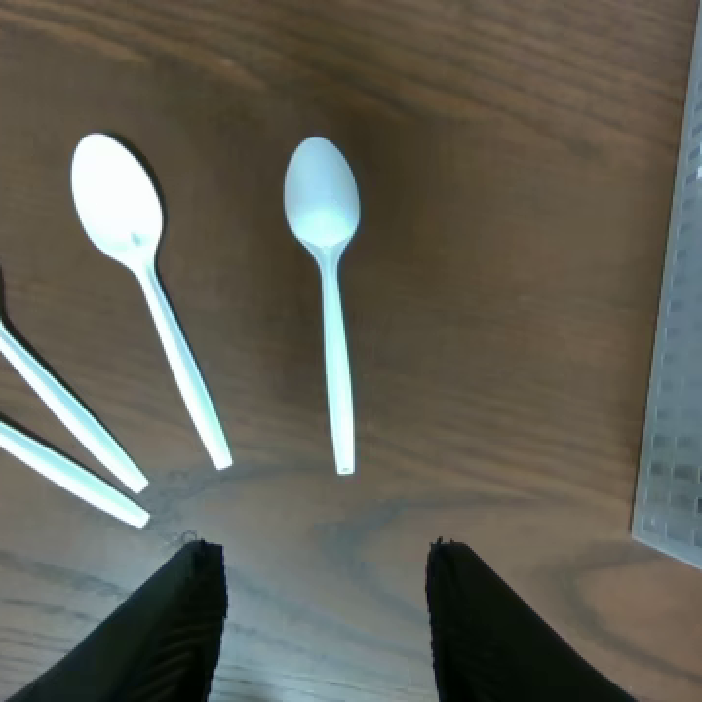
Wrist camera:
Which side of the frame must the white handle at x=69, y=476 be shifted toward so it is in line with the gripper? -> right
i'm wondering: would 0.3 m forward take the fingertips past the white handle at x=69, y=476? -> yes
